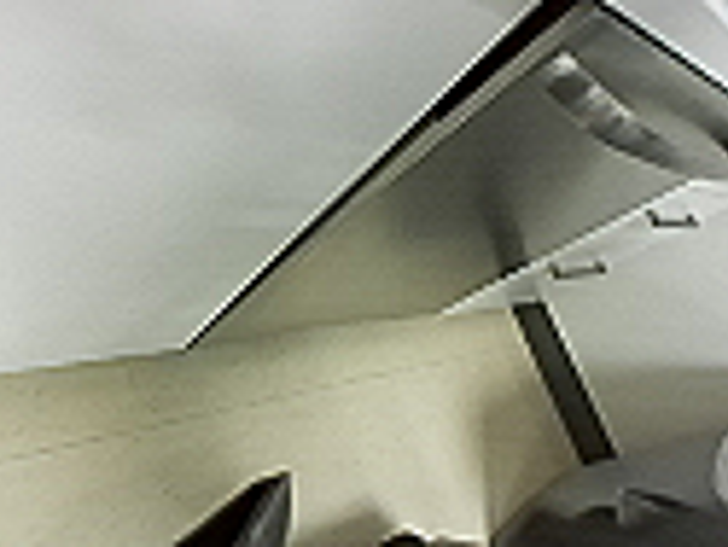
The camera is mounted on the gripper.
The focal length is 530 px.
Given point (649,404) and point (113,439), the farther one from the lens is point (649,404).
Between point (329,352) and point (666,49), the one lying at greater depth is point (329,352).
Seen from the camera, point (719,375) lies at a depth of 1.27 m.
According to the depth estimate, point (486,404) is 1.40 m from the camera.
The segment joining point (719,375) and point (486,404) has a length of 0.56 m.
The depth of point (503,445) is 1.37 m.
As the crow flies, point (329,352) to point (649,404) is 0.87 m.
